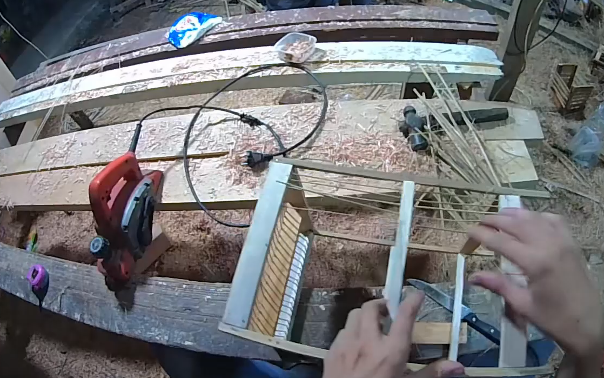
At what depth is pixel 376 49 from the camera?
825 mm

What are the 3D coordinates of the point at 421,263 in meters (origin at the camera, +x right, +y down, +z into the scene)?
(0.350, 0.227, 0.926)

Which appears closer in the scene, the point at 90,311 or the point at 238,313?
the point at 238,313

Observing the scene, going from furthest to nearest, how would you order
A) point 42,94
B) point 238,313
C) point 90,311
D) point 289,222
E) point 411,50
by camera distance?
point 42,94, point 411,50, point 90,311, point 289,222, point 238,313

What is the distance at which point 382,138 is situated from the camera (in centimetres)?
68.0

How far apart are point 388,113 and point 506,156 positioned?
28.7cm

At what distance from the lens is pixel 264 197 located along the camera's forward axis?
0.378 m

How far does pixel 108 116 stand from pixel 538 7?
215.4cm

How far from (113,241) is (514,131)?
35.23 inches

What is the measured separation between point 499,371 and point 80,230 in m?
1.410

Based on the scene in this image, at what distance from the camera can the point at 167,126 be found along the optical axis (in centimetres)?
78.3

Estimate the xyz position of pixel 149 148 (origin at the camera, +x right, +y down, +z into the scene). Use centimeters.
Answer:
(-37.3, -9.3, 74.5)

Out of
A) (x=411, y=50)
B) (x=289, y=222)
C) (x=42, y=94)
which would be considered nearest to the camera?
(x=289, y=222)

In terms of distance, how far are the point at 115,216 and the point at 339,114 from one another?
52.0 cm

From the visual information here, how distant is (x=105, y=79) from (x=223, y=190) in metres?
0.666

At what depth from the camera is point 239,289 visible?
1.087 ft

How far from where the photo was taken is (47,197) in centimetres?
75.2

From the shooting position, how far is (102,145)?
0.784m

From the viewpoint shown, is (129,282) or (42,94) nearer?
(129,282)

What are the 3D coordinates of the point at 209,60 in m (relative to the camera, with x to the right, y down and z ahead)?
(-0.277, -0.367, 0.888)

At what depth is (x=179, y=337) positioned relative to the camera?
1.688 feet

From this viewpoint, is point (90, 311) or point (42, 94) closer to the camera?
point (90, 311)

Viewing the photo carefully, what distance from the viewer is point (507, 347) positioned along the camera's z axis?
0.255m
